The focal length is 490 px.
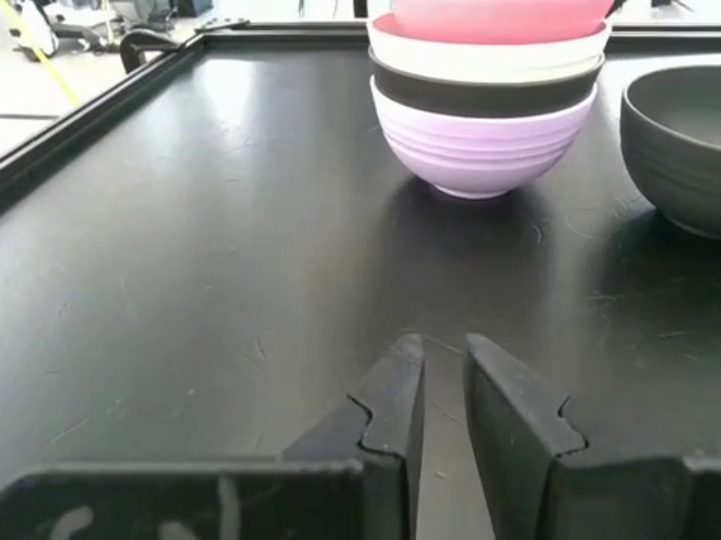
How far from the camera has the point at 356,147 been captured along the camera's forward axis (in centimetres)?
43.2

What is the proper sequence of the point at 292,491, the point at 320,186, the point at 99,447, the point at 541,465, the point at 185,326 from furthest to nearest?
the point at 320,186, the point at 185,326, the point at 99,447, the point at 541,465, the point at 292,491

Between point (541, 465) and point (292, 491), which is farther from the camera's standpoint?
point (541, 465)

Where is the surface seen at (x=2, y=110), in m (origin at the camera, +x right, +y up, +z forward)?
(-2.111, 0.946, 3.033)

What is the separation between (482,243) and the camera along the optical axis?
0.31 m

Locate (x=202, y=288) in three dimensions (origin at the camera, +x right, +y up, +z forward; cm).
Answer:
(-9.4, -1.1, 29.9)

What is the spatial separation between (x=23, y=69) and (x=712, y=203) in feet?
14.68

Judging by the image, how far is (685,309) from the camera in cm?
25.3

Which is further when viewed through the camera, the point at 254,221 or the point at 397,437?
the point at 254,221

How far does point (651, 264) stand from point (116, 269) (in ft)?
1.10

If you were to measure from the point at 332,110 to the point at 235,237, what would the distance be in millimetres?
223

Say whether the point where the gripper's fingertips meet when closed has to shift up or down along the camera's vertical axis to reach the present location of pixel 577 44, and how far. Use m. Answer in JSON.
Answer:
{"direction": "up", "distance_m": 0.135}

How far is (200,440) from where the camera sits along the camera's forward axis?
0.717ft

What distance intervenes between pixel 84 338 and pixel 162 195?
0.15 metres

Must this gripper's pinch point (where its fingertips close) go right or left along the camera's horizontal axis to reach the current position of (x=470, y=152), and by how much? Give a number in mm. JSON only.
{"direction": "right", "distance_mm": 44}

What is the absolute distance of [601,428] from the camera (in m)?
0.06

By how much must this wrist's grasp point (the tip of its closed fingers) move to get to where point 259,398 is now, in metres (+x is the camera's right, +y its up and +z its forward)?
(-0.066, -0.041, 0.125)

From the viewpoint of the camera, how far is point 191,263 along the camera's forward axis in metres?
0.32

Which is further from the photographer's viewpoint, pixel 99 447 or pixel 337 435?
pixel 99 447

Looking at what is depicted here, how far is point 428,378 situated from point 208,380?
0.11 metres

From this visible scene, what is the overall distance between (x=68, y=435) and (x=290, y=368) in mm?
101

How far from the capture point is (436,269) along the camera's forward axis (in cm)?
29.7

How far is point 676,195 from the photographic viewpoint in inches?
10.05

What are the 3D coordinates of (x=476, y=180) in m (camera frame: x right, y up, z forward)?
(0.071, 0.054, 0.291)

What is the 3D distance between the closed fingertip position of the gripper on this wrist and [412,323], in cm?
15.5

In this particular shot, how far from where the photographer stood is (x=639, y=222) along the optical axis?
31.8 centimetres

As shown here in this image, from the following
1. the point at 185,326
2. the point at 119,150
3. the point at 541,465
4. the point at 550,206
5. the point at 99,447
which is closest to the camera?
the point at 541,465
